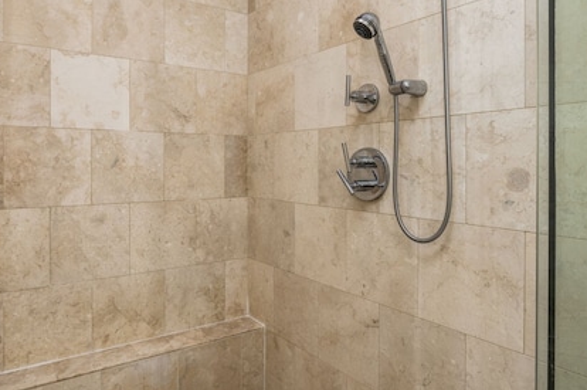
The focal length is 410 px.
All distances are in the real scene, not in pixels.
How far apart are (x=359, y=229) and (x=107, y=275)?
1081mm

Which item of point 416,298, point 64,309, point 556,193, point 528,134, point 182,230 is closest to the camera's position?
point 556,193

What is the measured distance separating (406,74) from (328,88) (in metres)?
0.38

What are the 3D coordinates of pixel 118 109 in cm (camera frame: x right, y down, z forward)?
(-77, -37, 171)

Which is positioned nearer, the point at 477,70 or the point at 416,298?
the point at 477,70

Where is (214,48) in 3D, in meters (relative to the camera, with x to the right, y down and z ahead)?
(-0.40, -0.73, 1.98)

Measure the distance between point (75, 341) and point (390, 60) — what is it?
165 cm

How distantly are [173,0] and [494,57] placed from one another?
142 centimetres

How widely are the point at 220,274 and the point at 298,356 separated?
1.76ft

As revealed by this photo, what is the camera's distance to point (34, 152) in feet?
5.04

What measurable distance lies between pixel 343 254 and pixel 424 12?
90cm

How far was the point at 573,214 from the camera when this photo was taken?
0.68 metres

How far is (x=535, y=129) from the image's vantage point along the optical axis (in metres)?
1.06

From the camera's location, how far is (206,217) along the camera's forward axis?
2.01 m

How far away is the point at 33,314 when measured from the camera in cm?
157

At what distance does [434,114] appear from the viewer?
4.20ft

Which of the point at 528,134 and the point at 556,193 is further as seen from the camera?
the point at 528,134

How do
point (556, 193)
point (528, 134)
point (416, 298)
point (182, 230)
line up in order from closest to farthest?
point (556, 193) → point (528, 134) → point (416, 298) → point (182, 230)

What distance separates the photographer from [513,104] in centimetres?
110

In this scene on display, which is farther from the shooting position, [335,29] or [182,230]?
[182,230]

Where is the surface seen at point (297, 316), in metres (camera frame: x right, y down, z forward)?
(0.01, 0.54, 1.88)

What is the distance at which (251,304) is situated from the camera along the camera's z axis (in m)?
2.17

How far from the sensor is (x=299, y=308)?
6.10 feet
